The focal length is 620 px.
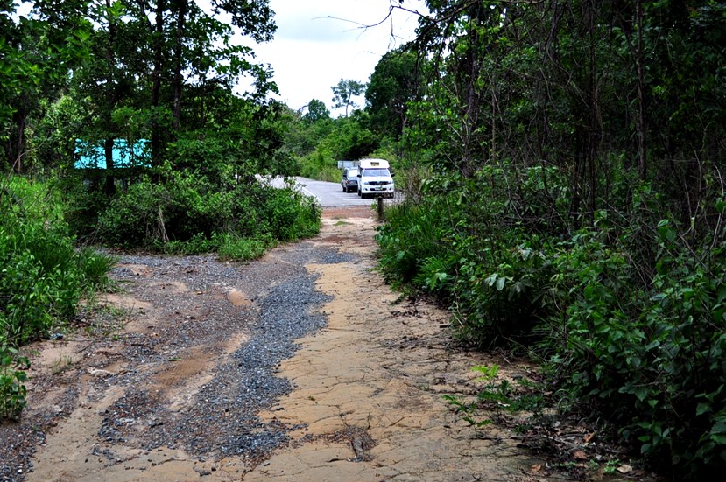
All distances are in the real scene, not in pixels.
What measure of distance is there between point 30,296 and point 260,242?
24.5 ft

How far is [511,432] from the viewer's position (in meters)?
4.21

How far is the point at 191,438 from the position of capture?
4.31m

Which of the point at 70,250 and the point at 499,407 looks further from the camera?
the point at 70,250

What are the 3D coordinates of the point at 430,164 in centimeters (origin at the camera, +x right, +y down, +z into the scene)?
(136, -157, 1259)

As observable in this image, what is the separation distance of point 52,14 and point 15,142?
651 inches

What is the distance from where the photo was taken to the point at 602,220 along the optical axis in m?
5.16

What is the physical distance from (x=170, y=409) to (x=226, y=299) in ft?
14.1

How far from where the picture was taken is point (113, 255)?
39.7 ft

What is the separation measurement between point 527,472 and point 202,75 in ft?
46.3

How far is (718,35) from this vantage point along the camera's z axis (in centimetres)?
428

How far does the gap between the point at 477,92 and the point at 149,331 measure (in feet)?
16.5

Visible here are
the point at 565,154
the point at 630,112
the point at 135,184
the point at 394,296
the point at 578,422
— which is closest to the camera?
the point at 578,422

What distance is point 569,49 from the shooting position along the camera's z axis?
5.72 m

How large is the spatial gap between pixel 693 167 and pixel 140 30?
13.3 meters

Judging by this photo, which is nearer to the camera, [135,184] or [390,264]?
[390,264]

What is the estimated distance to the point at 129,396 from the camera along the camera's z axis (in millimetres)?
5153

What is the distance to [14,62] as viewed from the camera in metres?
6.18

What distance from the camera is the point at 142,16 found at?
1475 centimetres

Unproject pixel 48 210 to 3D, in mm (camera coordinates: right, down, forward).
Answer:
(-4280, -418, 8147)

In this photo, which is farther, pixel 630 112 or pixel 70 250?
pixel 70 250

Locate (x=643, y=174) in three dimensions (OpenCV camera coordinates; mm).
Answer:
(2101, -508, 4739)

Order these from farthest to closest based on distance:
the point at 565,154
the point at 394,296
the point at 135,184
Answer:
1. the point at 135,184
2. the point at 394,296
3. the point at 565,154
